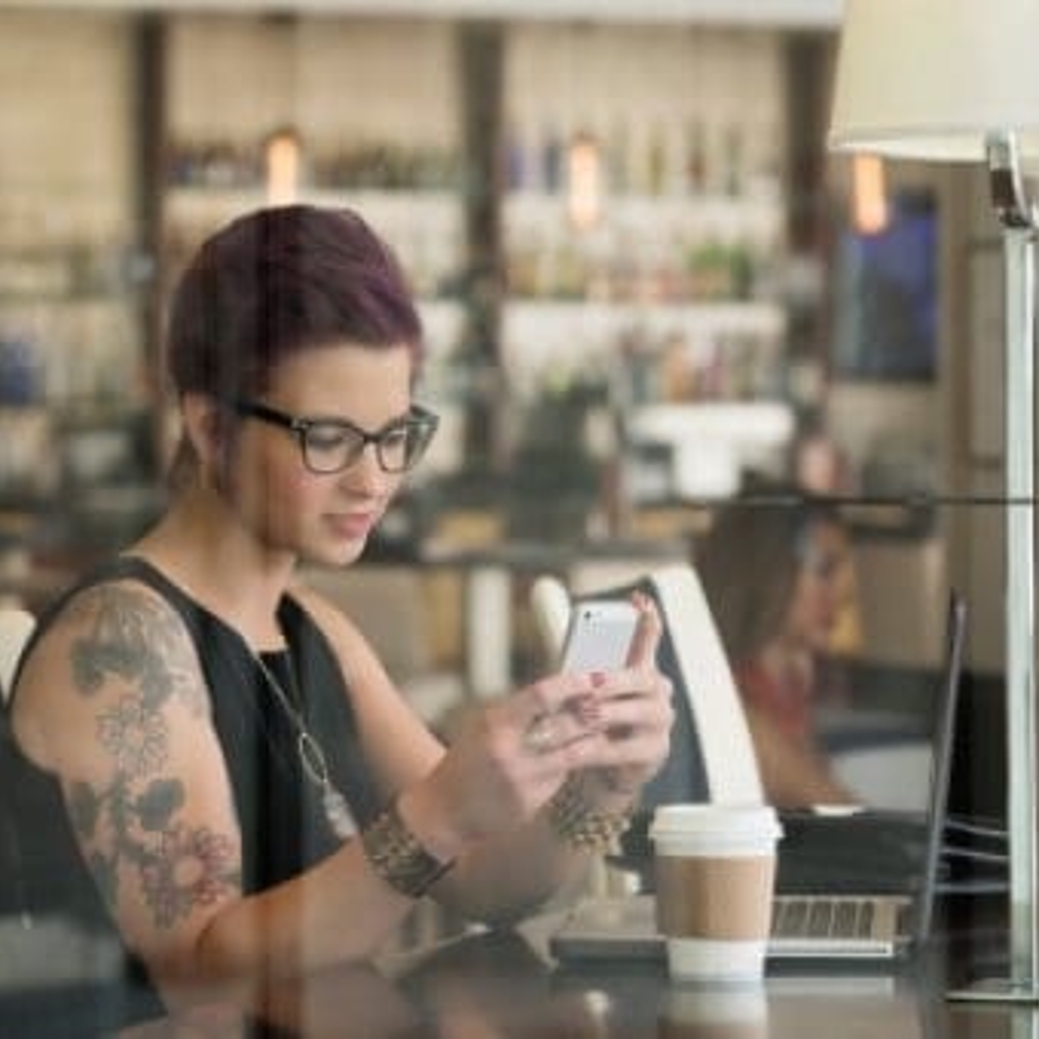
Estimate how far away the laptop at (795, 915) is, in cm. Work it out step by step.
Edge pixels: (554, 960), (967, 610)
True size ≈ 31.2 cm
Apparent size = sqrt((967 - 554)^2 + (960 - 610)^2) = 541 px
Focal length ≈ 4530 px
Distance from the camera = focal length * true size / apparent size = 4530 * 31.2 / 541 = 261.2 cm
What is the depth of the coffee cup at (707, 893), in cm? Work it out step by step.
Edge pixels: (715, 805), (715, 983)
True size ≈ 9.6 cm
Apparent size = 983 - 805 = 178 px
Distance from the camera = focal length * true size / apparent size = 4530 * 9.6 / 178 = 244.3 cm
